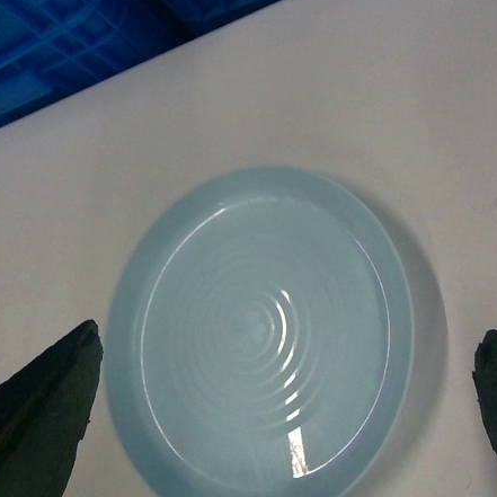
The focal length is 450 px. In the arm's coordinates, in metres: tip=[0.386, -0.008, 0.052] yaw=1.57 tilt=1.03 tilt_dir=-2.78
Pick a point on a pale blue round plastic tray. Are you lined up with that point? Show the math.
Pale blue round plastic tray: at (259, 334)
Going straight down, the gripper lands at: (411, 382)
Error right in the image ≈ -0.079 m
Error up in the image ≈ 0.029 m
Image right, in the arm's axes = (cos(yaw), sin(yaw)) = (cos(1.57), sin(1.57)) = (0.001, 1.000)
Image up, in the arm's axes = (-sin(yaw), cos(yaw)) = (-1.000, 0.001)
Move = error right * image right + error up * image up = -0.079 * (0.001, 1.000) + 0.029 * (-1.000, 0.001) = (-0.029, -0.079) m
Goal = tip + move = (0.386, -0.008) + (-0.029, -0.079) = (0.357, -0.087) m
Distance to move = sqrt((-0.029)^2 + (-0.079)^2) = 0.084 m
Lined up (within 0.02 m)? 0.084 >= 0.02, so no
